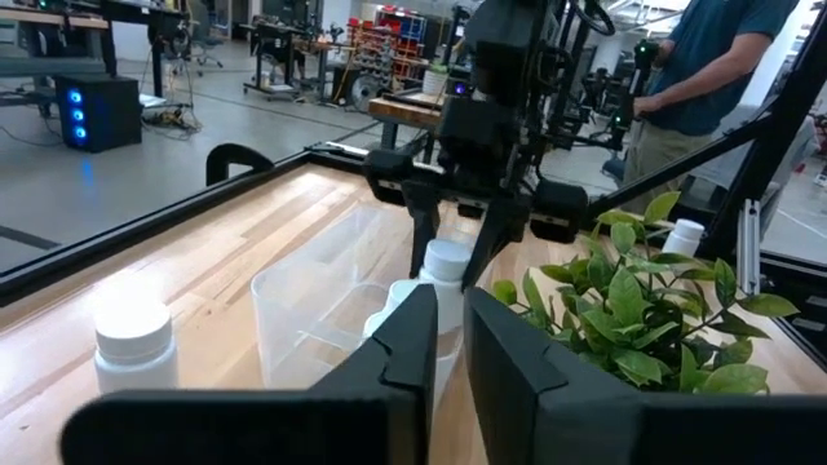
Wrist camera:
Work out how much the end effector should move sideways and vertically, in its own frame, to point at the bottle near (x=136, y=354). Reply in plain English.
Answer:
It's 162 millimeters left and 81 millimeters down.
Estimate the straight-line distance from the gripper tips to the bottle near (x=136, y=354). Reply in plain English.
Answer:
About 203 millimeters.
